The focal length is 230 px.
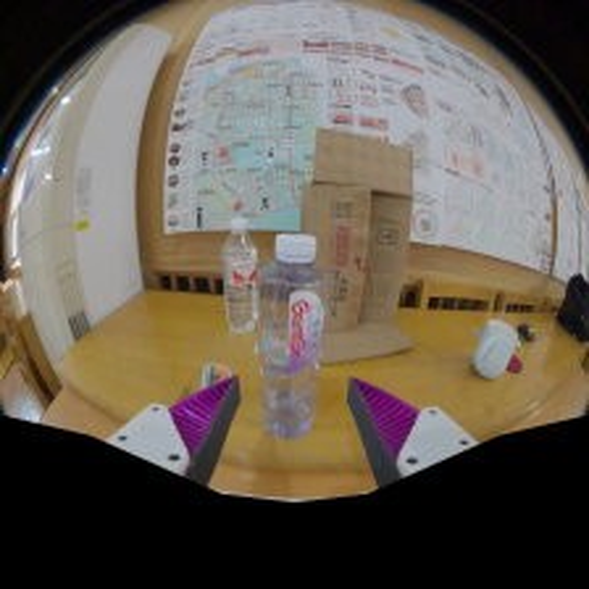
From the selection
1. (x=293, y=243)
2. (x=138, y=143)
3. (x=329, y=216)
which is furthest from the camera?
(x=138, y=143)

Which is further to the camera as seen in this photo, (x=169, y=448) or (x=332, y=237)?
(x=332, y=237)

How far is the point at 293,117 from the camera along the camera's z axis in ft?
1.609

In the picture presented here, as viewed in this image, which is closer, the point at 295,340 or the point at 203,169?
the point at 295,340

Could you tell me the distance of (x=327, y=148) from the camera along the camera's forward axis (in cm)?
34.5

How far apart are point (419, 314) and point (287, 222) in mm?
449

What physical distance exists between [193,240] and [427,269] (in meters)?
0.732

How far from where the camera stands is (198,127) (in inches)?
19.91

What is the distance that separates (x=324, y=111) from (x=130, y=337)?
2.453 ft

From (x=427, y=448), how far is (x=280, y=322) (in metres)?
0.142

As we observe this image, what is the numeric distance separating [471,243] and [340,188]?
1.740ft

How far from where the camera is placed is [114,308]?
20.03 inches

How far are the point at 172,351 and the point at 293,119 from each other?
63.8 cm

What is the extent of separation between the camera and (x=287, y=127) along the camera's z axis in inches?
19.86

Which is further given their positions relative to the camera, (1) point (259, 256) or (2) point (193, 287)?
(2) point (193, 287)

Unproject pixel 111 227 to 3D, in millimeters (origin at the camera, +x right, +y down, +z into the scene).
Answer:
(-512, -185, 465)

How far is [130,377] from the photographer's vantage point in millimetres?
298

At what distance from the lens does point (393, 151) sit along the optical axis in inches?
14.01

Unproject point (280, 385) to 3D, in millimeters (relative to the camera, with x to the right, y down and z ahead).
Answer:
(-14, 88, 210)

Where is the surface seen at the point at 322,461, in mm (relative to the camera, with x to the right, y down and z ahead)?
(32, 197, 215)

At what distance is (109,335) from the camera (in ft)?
1.304

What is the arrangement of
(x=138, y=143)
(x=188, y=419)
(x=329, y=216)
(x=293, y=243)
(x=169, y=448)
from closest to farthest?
(x=169, y=448)
(x=188, y=419)
(x=293, y=243)
(x=329, y=216)
(x=138, y=143)

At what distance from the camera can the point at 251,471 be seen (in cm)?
21.9
